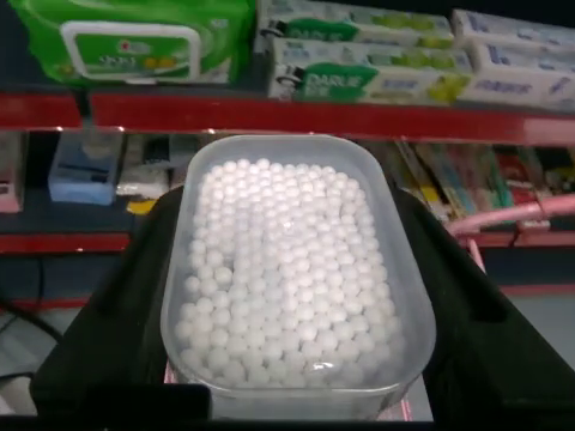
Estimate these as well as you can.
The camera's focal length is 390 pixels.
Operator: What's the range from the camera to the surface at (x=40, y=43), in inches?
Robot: Maybe 12.5 in.
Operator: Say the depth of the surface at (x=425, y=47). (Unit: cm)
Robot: Close to 46.2 cm.
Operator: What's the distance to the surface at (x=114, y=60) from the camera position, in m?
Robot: It's 0.344 m away.
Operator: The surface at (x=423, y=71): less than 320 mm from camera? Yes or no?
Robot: No.
